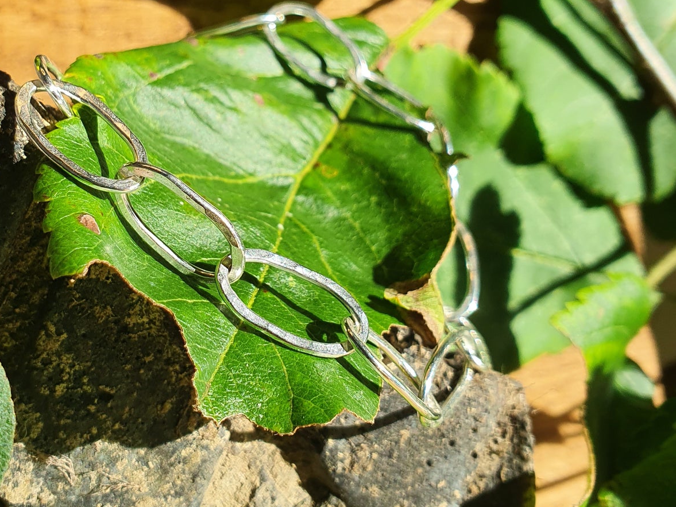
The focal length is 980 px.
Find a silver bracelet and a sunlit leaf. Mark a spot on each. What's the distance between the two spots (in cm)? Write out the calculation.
Silver bracelet: at (244, 255), depth ≈ 10.7 cm
Sunlit leaf: at (273, 202), depth ≈ 13.1 cm
Gap in the image plane ≈ 0.6 cm
Depth gap = 13.1 - 10.7 = 2.4 cm
Distance = √(gap in the image plane² + depth gap²) = √(0.6² + 2.4²) = 2.5 cm
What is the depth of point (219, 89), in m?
0.14
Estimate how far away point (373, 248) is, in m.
0.13
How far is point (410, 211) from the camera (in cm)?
13.2
